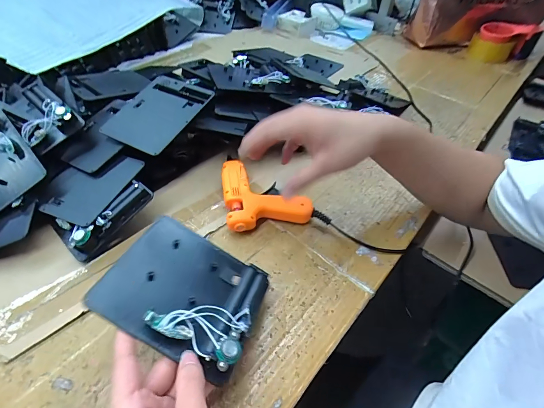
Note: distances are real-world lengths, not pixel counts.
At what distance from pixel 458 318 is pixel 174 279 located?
0.41 meters

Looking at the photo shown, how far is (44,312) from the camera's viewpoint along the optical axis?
315 mm

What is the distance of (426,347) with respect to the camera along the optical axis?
45.8 cm

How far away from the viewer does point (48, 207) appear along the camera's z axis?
1.215ft

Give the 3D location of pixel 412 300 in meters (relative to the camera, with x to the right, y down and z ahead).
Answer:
(0.213, 0.147, 0.465)

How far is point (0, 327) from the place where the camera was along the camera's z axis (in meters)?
0.30

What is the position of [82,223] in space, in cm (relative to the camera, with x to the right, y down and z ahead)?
(-21.8, 2.3, 35.2)

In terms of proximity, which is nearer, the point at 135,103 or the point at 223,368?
the point at 223,368

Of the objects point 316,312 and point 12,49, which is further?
point 12,49

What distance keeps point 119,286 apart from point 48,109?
31.3 cm

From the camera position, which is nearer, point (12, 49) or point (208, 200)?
point (208, 200)

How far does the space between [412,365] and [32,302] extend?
0.50 metres

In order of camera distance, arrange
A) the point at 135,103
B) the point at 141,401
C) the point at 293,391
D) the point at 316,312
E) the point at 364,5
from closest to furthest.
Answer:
the point at 141,401 → the point at 293,391 → the point at 316,312 → the point at 135,103 → the point at 364,5

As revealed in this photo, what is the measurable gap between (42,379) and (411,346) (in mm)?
463

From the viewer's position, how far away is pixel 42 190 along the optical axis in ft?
1.27

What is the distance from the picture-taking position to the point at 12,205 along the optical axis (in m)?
0.36

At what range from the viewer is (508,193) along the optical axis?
13.35 inches

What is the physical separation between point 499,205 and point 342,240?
7.18 inches

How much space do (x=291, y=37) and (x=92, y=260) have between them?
0.81 metres

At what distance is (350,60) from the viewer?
0.79m

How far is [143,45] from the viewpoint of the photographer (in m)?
0.77

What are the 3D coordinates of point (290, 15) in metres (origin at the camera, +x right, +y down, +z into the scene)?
(0.056, -0.567, 0.922)

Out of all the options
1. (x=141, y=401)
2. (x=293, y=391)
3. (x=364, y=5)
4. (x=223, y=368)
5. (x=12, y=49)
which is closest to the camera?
(x=141, y=401)
